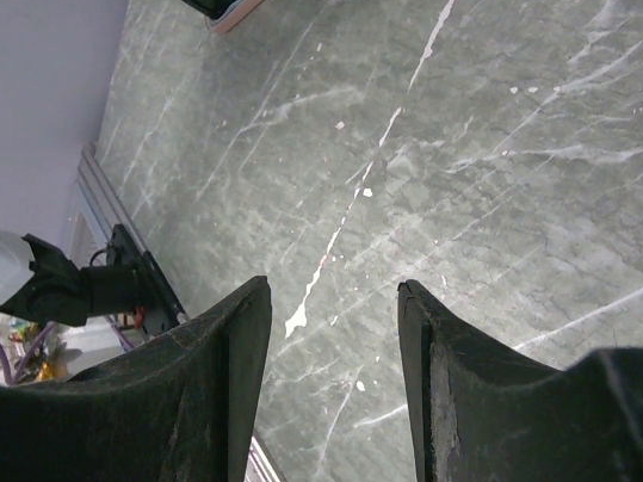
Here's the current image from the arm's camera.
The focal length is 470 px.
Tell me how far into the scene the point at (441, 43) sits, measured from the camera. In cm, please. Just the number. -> 28.9
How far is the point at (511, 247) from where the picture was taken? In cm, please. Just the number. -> 26.0
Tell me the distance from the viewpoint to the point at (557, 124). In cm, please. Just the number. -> 23.9
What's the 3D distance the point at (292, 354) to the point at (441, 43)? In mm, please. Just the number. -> 269
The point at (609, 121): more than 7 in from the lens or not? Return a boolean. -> true
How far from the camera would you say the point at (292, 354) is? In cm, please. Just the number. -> 40.4
